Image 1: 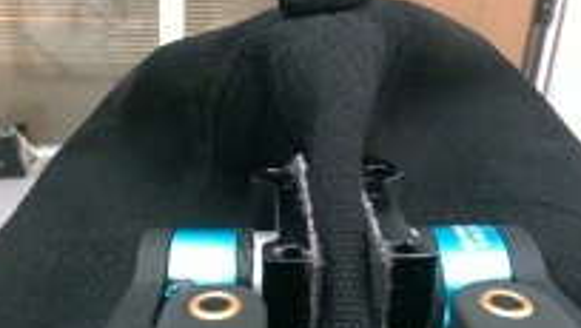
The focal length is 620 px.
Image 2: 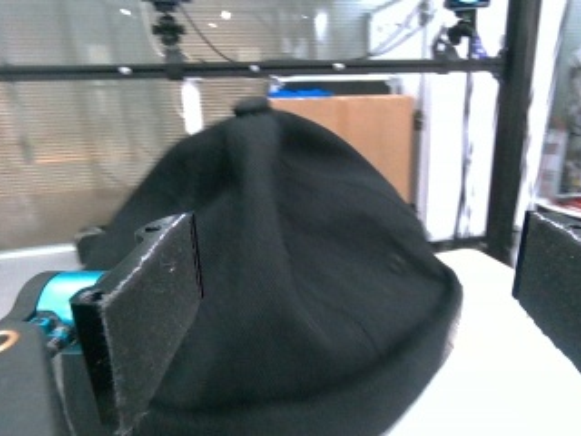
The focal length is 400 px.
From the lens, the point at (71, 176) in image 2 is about 8.1 ft away.
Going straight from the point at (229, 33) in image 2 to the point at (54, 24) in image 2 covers 2.9 ft.
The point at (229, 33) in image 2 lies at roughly 7.2 ft from the camera.
